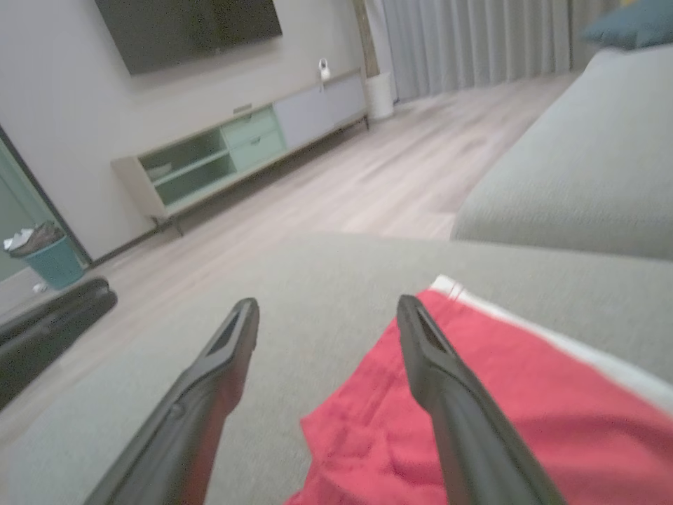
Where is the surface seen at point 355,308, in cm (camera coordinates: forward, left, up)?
(32.9, -1.8, -5.4)

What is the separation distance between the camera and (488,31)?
319.9cm

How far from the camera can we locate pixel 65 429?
0.316 metres

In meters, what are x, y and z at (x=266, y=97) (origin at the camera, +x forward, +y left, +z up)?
(2.738, 0.541, 1.196)

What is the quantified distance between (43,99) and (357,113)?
215.1 centimetres

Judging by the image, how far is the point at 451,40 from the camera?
341.9 centimetres

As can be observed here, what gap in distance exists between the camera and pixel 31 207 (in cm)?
198.2

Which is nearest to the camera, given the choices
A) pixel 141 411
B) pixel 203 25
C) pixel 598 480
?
pixel 598 480

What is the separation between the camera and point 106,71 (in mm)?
1927

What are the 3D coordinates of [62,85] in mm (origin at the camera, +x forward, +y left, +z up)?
(1785, 1442, 881)

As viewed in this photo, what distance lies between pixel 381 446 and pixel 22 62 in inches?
95.12

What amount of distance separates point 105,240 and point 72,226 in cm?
18.5

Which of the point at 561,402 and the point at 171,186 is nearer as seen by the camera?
the point at 561,402

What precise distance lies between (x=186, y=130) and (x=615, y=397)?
2583mm

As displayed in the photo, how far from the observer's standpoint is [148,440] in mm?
58

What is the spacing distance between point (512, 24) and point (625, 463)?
3.825 metres

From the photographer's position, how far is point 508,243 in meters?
0.498

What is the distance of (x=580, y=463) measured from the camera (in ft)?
0.376

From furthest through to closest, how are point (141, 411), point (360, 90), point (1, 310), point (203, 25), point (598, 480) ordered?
point (360, 90)
point (203, 25)
point (1, 310)
point (141, 411)
point (598, 480)

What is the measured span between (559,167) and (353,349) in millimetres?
444

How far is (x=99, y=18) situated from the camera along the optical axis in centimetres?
187.3

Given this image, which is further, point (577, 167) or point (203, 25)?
point (203, 25)

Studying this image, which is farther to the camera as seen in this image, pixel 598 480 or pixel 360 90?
pixel 360 90
